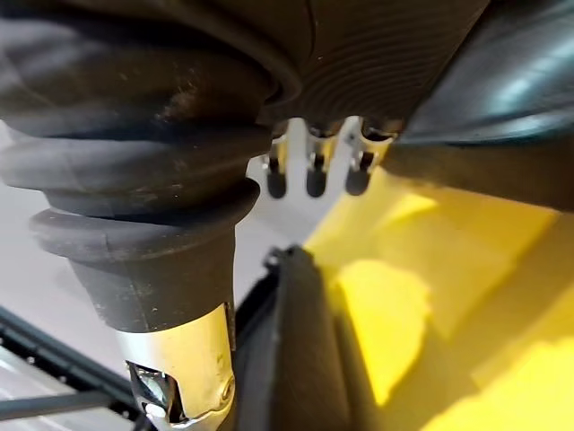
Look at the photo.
i need the depth for the spot at pixel <192, 332> 8 centimetres.
distance from camera to the spot at pixel <456, 231>? 12 centimetres.
Looking at this photo, what's the depth of the spot at pixel <318, 137>? 14 centimetres.
What's nearer the camera in this picture, the spot at pixel <49, 176> or the spot at pixel <415, 218>? The spot at pixel <49, 176>.
